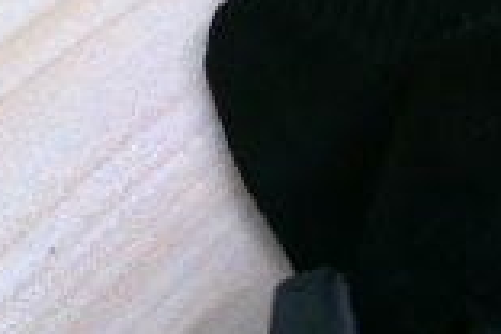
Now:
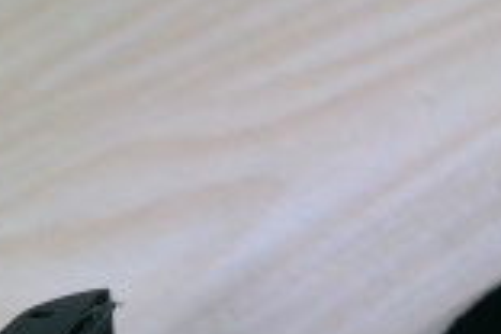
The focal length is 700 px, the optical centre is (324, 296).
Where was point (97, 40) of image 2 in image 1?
out of view
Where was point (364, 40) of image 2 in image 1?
out of view
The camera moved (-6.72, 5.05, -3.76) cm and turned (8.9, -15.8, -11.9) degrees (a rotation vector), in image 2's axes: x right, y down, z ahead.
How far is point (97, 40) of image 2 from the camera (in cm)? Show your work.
Match in image 1: out of view, so can't triangulate
Depth: about 17.3 cm
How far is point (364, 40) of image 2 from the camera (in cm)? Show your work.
Match in image 1: out of view, so can't triangulate
Depth: about 16.8 cm
